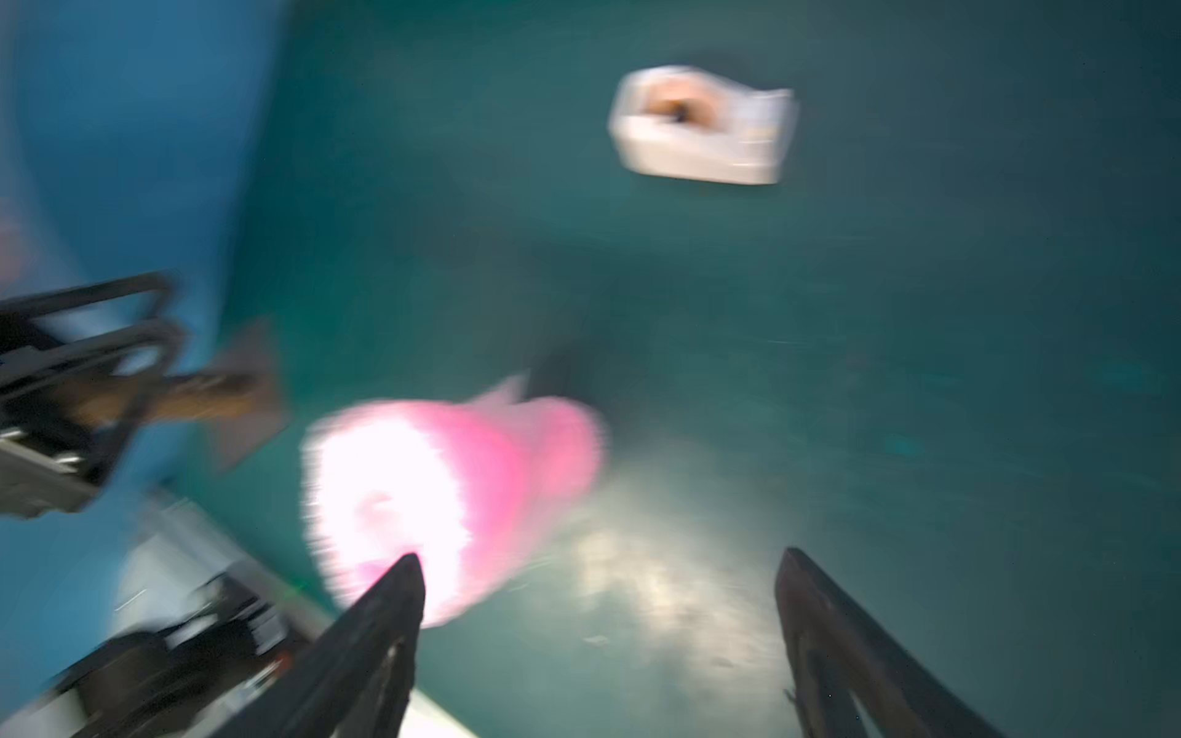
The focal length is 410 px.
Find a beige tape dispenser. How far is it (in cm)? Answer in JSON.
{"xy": [703, 128], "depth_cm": 30.1}
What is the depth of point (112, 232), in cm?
50.4
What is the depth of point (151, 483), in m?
0.596
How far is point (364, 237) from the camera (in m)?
0.482
